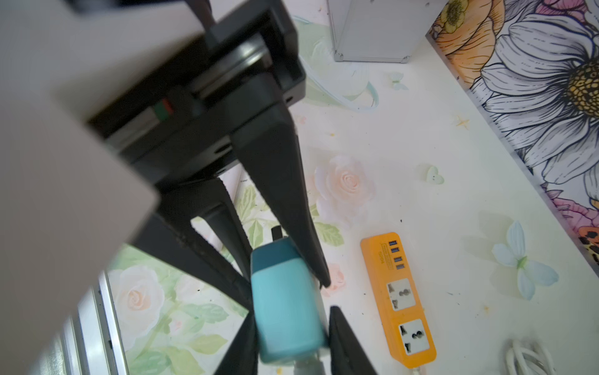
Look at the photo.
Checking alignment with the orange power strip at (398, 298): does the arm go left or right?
The orange power strip at (398, 298) is positioned to the gripper's right.
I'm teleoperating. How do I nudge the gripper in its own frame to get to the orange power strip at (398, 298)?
The hand-frame displacement from the fingertips to the orange power strip at (398, 298) is 0.143 m right, 0.159 m down and 0.138 m forward.
